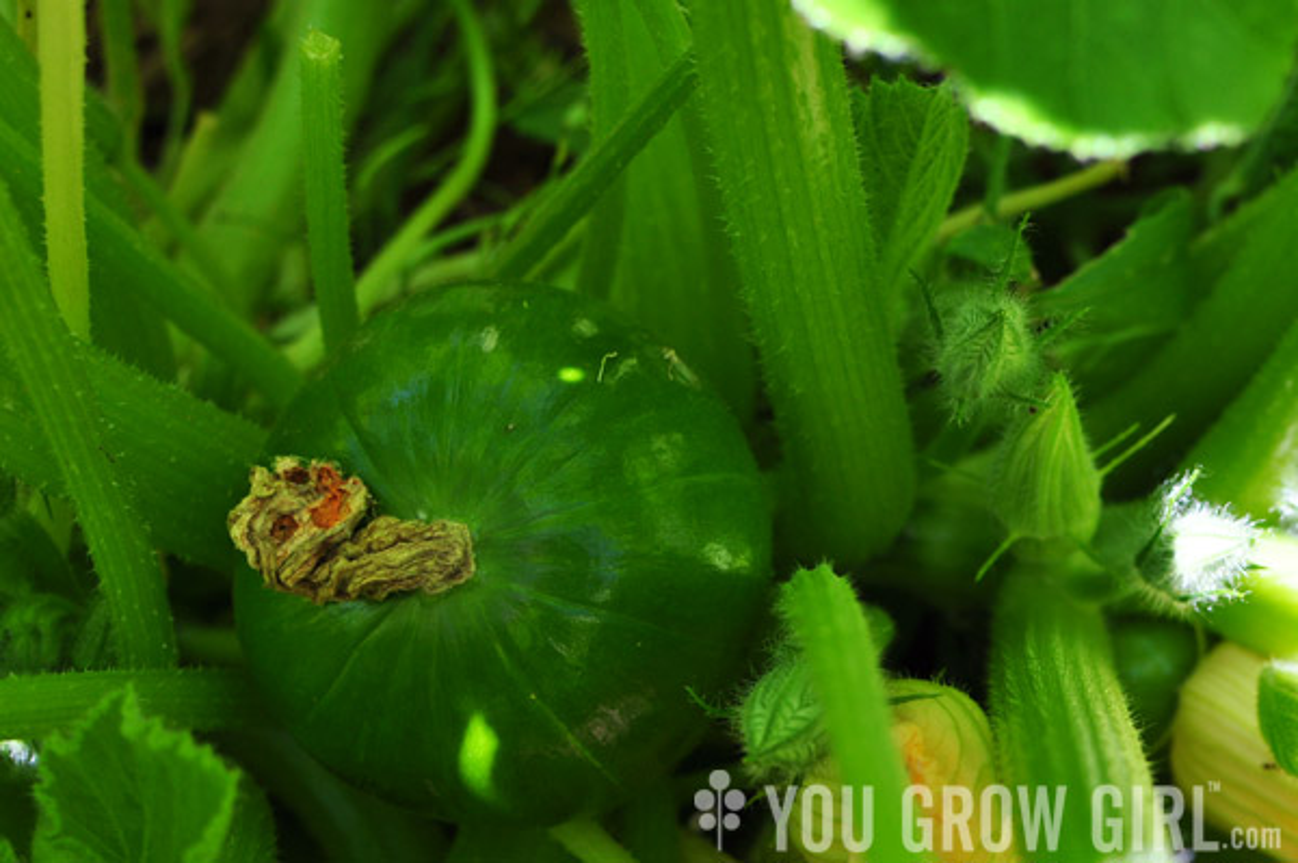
### Camera-to-green squash leaf near (909,167) range? Round it.
Around 44 cm

### Camera-to-point (725,639) range? Round it.
Around 42 cm

### Camera-to-dried flower remnant on squash near (340,537) range? Round it.
Around 39 cm

### Camera-to-round green squash near (550,559) range? Round it.
Around 40 cm

### Camera-to-leaf stem near (327,187) range? Round it.
Around 44 cm

### Camera-to-point (1253,412) range? Round it.
Around 46 cm

### Point (16,308) is less than 51 cm from camera, true?
Yep

